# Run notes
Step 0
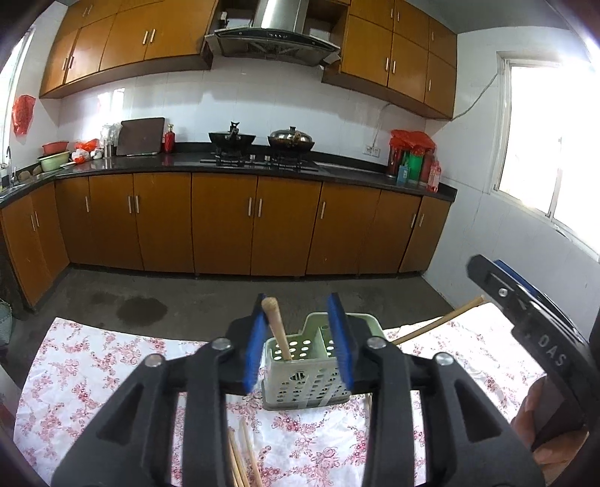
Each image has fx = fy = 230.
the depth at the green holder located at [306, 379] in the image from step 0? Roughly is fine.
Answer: Its depth is about 8 in.
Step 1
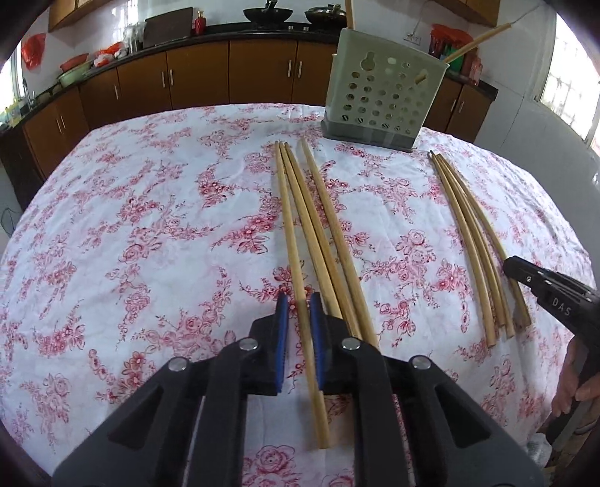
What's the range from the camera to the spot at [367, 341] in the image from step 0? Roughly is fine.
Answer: That's 3 in.
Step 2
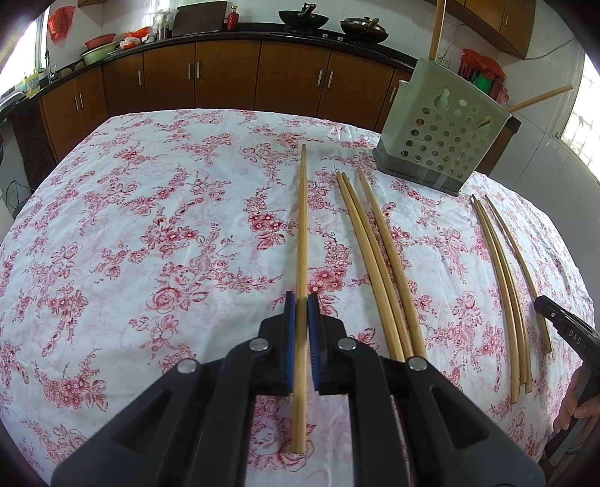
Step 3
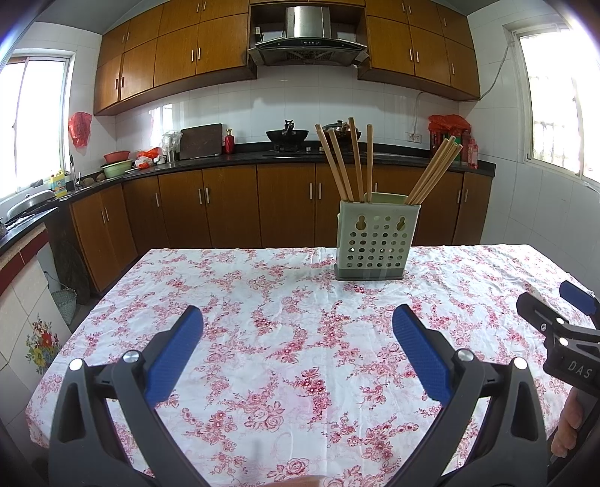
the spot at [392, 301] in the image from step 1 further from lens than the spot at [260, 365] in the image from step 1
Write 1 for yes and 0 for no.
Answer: 1
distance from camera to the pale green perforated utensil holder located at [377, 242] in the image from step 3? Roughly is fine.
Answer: The pale green perforated utensil holder located at [377, 242] in the image from step 3 sits about 13 in away.
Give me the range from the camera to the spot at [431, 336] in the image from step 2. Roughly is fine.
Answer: I'd say 5 in.
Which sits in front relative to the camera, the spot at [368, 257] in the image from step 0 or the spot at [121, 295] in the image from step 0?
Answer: The spot at [121, 295] in the image from step 0, it seems.
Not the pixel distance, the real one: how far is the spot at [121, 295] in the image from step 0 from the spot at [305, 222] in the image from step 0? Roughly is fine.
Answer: About 48 in.
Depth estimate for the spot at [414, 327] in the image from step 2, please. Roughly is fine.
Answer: Close to 5 in.
